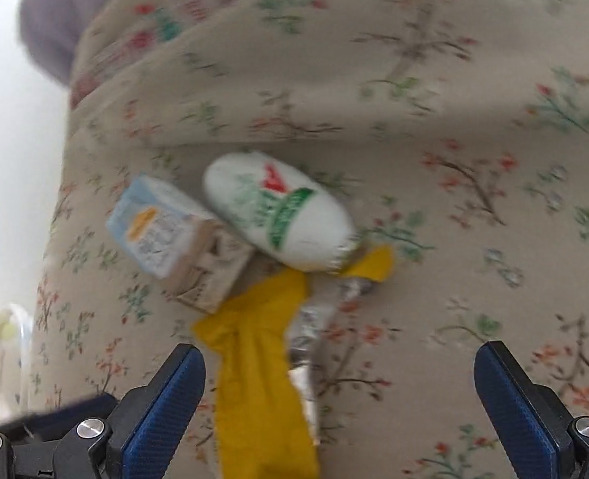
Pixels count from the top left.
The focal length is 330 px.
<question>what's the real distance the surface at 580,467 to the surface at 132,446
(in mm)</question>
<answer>The surface at 132,446 lies at a distance from the surface at 580,467 of about 98 millimeters.</answer>
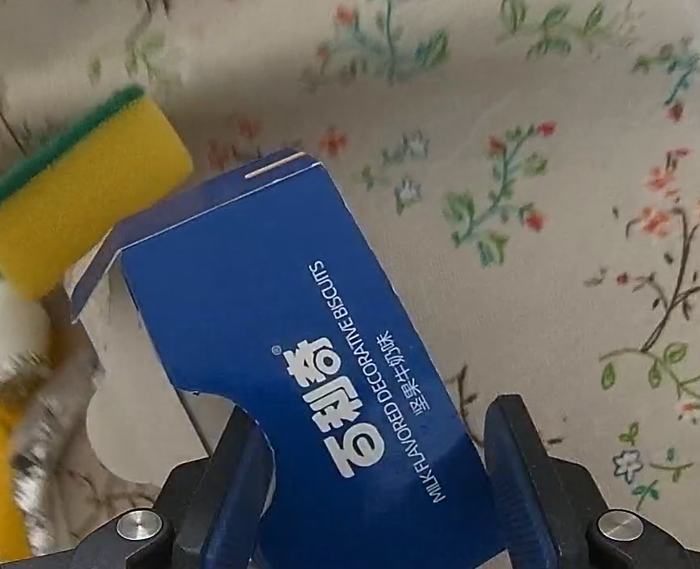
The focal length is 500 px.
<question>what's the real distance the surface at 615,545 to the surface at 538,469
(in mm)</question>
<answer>The surface at 538,469 lies at a distance from the surface at 615,545 of about 22 millimeters.</answer>
